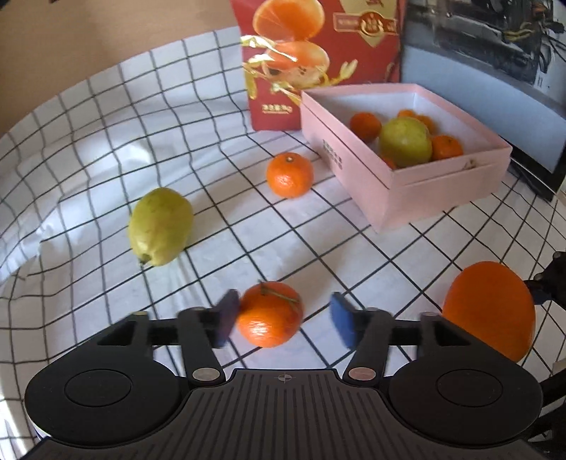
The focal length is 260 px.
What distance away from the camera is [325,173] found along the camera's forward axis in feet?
0.949

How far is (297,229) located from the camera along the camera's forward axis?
23.9cm

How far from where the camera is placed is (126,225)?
0.871ft

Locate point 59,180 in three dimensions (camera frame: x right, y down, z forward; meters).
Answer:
(-0.285, -0.068, 0.244)

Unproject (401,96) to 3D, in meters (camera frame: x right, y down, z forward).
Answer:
(0.179, -0.208, 0.335)

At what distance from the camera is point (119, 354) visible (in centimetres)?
6.3

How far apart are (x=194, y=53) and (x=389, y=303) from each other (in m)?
0.377

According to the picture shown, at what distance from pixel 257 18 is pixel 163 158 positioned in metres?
0.211

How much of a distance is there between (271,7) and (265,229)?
0.267 metres

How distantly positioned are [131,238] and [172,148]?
0.154 meters

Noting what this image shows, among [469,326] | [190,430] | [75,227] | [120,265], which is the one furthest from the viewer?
[75,227]

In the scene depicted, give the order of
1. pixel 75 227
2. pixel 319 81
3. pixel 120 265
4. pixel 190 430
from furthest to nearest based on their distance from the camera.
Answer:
pixel 319 81 > pixel 75 227 > pixel 120 265 > pixel 190 430

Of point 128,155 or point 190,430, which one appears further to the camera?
point 128,155

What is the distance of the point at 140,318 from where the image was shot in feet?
0.283

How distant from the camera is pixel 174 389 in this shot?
53mm

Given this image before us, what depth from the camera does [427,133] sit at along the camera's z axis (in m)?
0.247

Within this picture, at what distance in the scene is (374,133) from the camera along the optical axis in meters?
0.309

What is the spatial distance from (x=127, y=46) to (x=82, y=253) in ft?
0.882

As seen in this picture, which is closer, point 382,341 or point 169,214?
point 382,341

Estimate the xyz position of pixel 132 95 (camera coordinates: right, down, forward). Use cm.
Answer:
(-20.6, -18.9, 28.2)

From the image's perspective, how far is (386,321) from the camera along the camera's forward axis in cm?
8.9

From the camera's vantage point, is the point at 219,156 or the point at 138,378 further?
the point at 219,156

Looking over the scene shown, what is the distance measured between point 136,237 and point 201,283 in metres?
0.066
